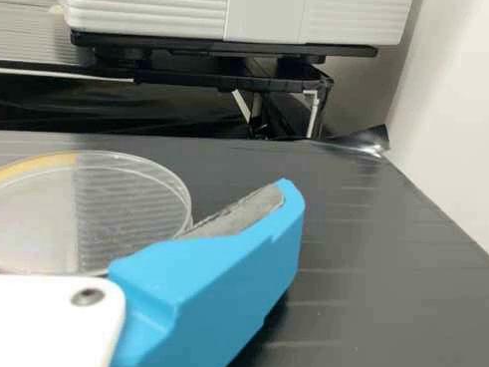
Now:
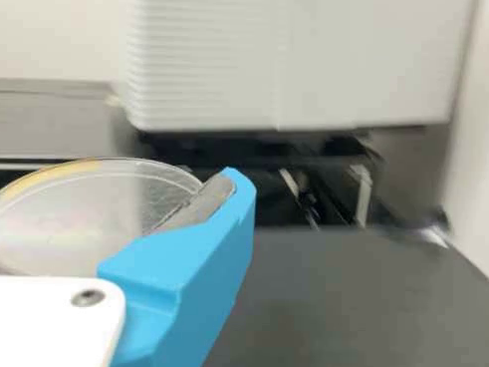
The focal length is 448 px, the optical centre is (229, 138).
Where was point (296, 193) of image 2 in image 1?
[248, 120]
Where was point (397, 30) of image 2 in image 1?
out of view
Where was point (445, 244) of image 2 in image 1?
[382, 158]
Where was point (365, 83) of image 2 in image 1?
out of view
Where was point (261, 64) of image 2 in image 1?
out of view
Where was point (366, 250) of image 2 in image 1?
[302, 161]
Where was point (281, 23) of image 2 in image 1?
out of view
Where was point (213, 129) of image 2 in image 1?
[157, 35]
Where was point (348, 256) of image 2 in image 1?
[284, 165]
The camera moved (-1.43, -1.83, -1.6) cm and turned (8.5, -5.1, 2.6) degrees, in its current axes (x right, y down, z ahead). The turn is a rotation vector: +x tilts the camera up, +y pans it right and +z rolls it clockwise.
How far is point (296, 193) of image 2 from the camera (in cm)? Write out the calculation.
In image 1: (248, 120)
Lens distortion: small
Corrected for the turn = (248, 120) rotated by (-8.5, 5.1, -2.6) degrees = (289, 185)
Parallax in y = 185 - 193 = -8 px, too small to triangulate
Depth by eye ≈ 77.2 cm
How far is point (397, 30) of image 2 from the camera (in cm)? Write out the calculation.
In image 1: out of view, so can't triangulate
Depth by eye ≈ 41.4 cm
